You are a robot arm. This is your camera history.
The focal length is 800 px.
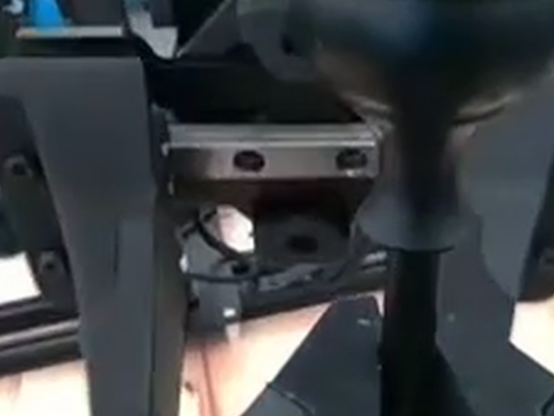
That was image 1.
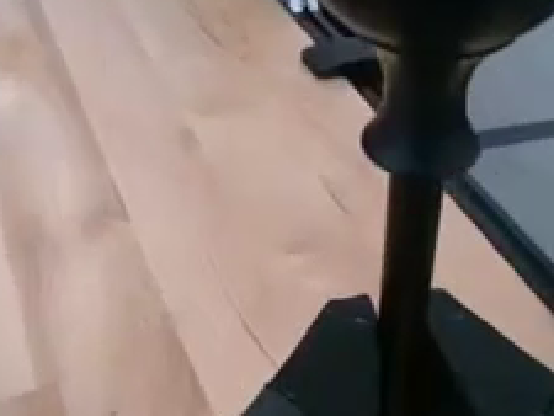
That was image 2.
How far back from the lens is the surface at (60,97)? 41.2 cm.
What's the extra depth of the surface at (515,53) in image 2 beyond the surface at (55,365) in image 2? 199.8 cm.
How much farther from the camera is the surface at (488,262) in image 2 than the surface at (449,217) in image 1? 26.4 cm.
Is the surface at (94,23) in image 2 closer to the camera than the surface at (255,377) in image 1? Yes.
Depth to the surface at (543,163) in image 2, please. 185.5 cm.
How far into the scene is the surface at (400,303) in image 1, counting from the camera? 8.8 cm.
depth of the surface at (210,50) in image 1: 15.2 cm.
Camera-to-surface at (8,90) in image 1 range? 13.8 cm.
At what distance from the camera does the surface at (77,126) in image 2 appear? 39.2 cm.
